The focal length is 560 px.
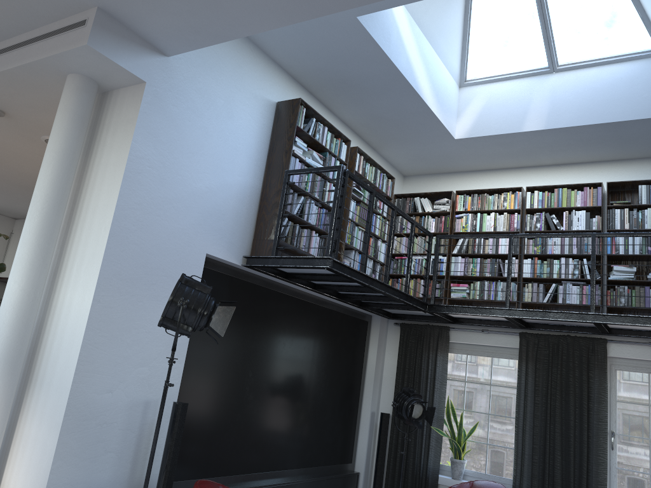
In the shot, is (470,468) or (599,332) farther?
(470,468)

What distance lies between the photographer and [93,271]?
3.96 metres

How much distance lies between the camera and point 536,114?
638 cm

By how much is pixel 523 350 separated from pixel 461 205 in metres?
1.96

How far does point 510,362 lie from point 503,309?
3.89 feet

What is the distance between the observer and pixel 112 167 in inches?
166

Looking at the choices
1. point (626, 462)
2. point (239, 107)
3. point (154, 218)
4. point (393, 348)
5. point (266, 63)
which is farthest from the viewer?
point (393, 348)

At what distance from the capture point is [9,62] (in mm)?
4445

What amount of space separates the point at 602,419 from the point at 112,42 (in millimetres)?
5946

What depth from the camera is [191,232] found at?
4661 millimetres

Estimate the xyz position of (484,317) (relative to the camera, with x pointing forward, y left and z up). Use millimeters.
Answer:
(6803, -1923, -1160)

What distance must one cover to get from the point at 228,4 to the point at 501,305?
496 centimetres

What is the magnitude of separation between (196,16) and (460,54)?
3.74 metres

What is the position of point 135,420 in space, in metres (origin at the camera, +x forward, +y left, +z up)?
(4.14, 1.40, -1.46)

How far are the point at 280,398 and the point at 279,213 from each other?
2.02m

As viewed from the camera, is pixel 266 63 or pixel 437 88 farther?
pixel 437 88

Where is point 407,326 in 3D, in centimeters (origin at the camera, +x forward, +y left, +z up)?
(744, -109, -139)

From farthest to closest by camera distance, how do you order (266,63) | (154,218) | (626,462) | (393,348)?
(393,348), (626,462), (266,63), (154,218)

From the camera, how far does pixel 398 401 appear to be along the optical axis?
21.3 ft

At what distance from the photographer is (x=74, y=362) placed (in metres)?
3.78

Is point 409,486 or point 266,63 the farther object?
point 409,486

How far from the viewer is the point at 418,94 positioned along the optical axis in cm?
593

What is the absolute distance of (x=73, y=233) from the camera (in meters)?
4.22
